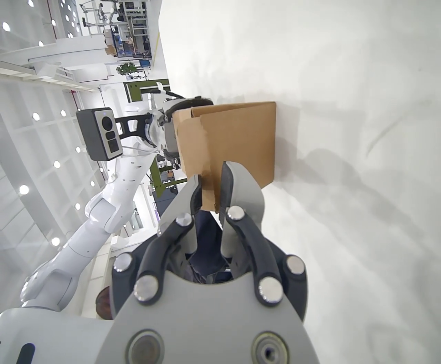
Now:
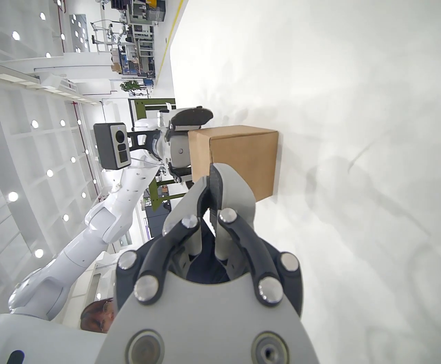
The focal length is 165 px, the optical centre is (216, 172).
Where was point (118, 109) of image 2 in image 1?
[117, 95]
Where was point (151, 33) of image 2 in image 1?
[144, 9]
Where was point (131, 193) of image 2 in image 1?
[128, 183]
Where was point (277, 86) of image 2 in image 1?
[274, 49]
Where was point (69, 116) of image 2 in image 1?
[69, 106]
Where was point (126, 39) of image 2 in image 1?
[118, 18]
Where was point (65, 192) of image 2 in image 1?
[74, 182]
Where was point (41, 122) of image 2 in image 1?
[42, 114]
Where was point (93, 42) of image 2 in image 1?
[85, 25]
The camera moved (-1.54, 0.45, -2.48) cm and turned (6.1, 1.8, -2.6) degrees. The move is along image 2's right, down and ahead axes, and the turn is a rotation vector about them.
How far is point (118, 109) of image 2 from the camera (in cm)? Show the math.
Match in image 1: (117, 95)
Lens distortion: small
Without the rotation = (117, 95) rotated by (-6.1, -1.8, 2.6) degrees = (118, 110)
Shift in y = 110 - 109 = 1 px, too small to triangulate
Depth ~ 623.2 cm
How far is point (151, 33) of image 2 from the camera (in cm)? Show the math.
Match in image 1: (144, 9)
Lens distortion: too large to triangulate
Depth ~ 407.2 cm
